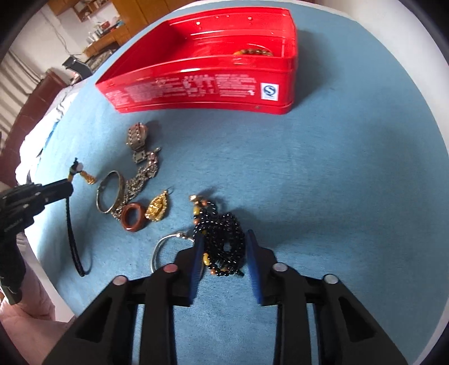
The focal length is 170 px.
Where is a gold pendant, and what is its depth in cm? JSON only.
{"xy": [156, 209], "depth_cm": 14.1}
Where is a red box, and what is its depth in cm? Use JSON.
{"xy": [186, 63], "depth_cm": 11.7}
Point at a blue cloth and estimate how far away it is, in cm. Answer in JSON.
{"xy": [340, 184], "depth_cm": 12.3}
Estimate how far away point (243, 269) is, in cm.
11.7
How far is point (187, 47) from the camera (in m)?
0.242
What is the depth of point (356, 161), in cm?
12.6
